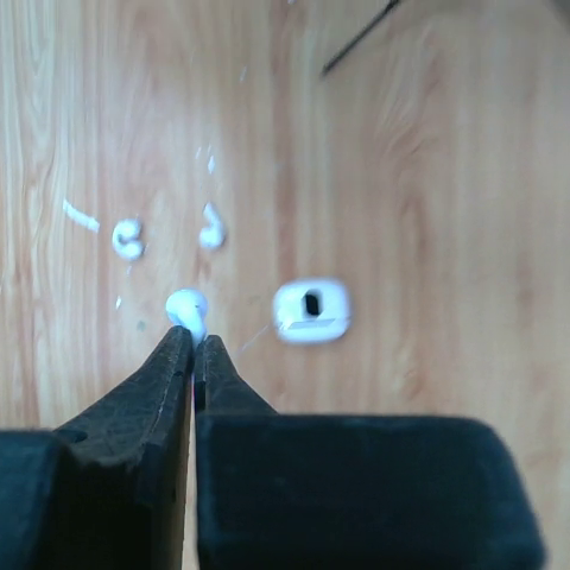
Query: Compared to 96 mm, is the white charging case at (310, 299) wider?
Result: No.
